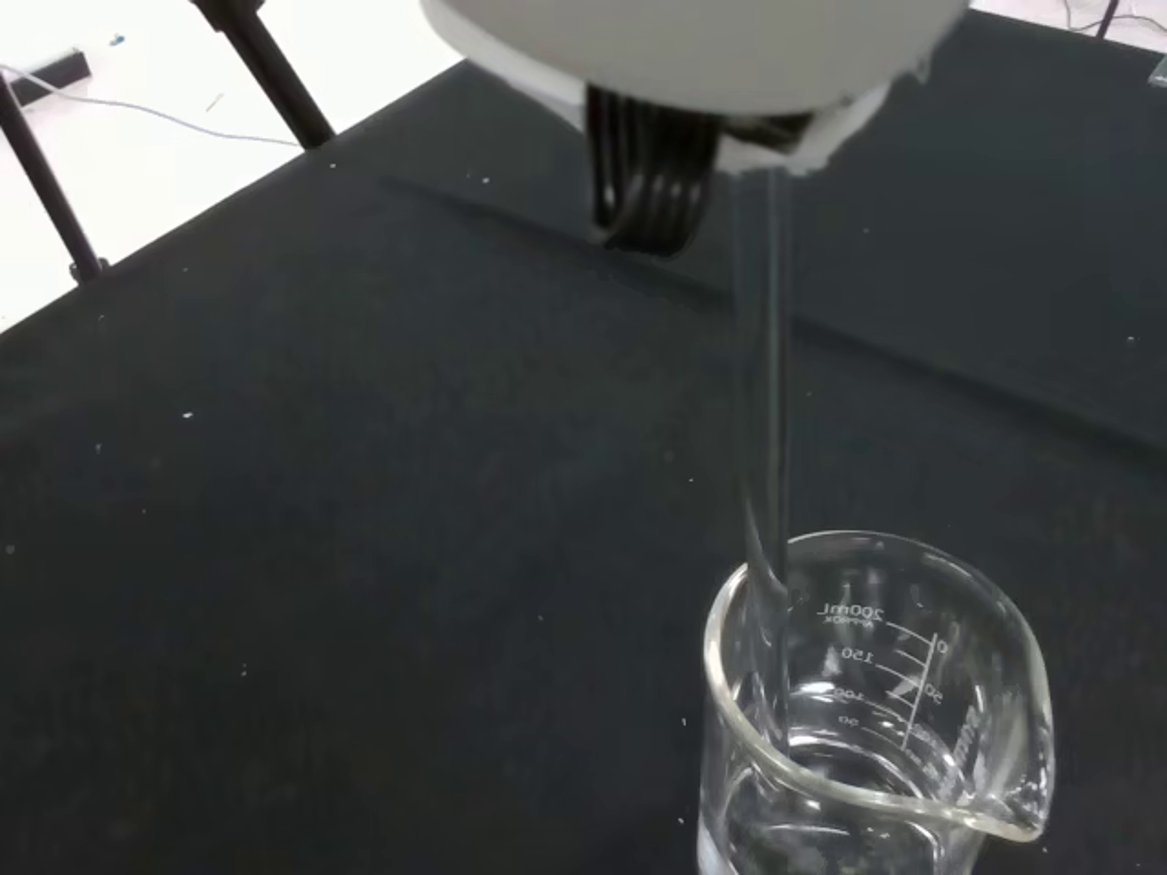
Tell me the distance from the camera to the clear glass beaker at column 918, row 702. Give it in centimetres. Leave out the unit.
27.3
